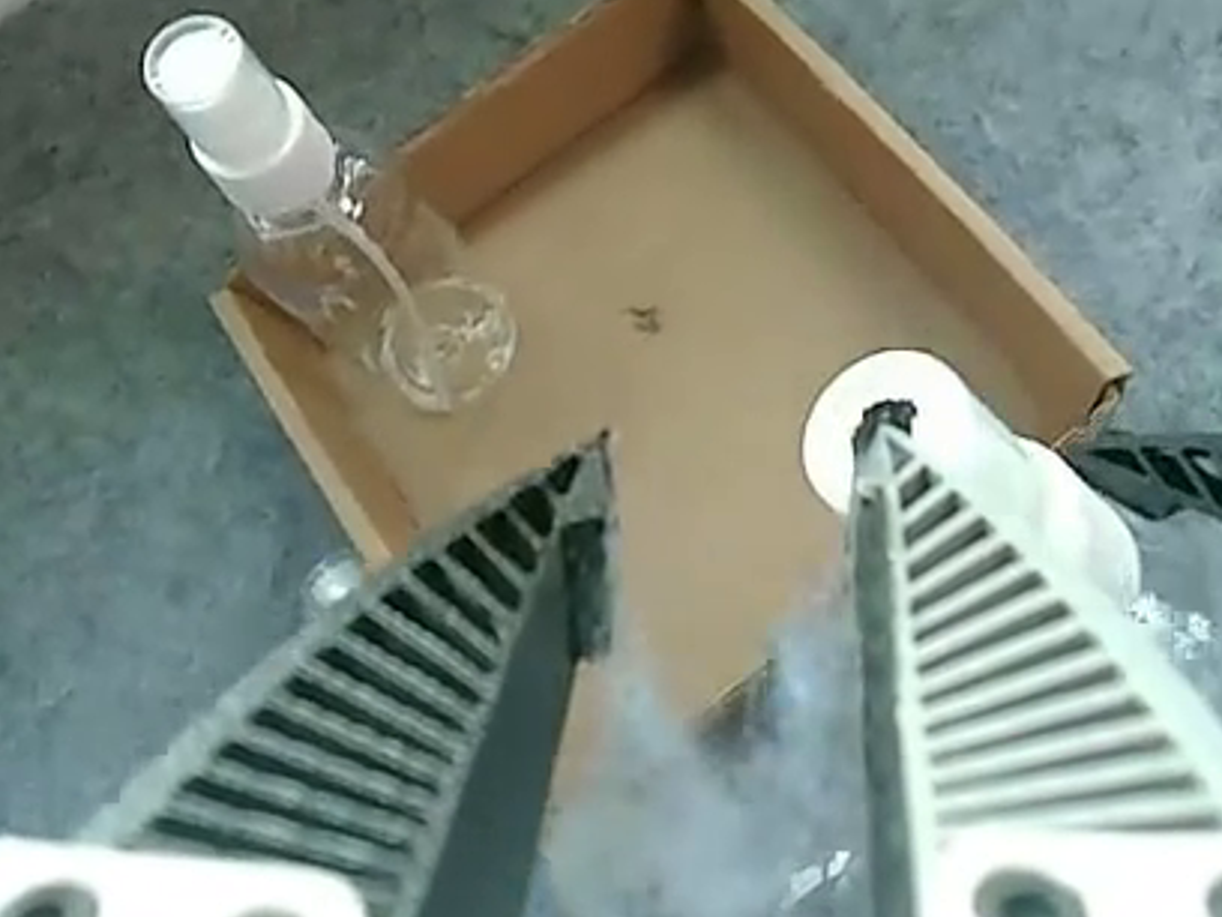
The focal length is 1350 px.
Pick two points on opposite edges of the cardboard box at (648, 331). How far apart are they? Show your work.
Real size: about 14.2 cm
Edges: (471, 96), (829, 569)
Size in pixels = sqrt((829 - 471)^2 + (569 - 96)^2) = 593 px
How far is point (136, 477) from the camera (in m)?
0.352
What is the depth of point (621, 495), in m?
0.323
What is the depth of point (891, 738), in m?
0.093
